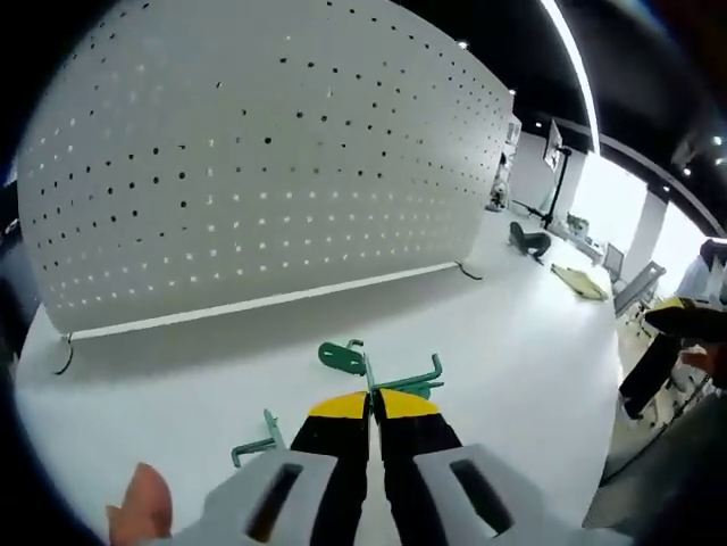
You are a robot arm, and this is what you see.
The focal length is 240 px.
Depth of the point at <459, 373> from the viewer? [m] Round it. 0.23 metres or so.
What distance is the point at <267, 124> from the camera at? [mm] About 161 millimetres.
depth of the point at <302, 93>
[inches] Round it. Estimated at 6 inches.
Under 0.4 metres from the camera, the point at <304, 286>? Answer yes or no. yes
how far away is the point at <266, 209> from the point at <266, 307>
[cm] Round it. My estimate is 11 centimetres.
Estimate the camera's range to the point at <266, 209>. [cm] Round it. About 21 centimetres from the camera.
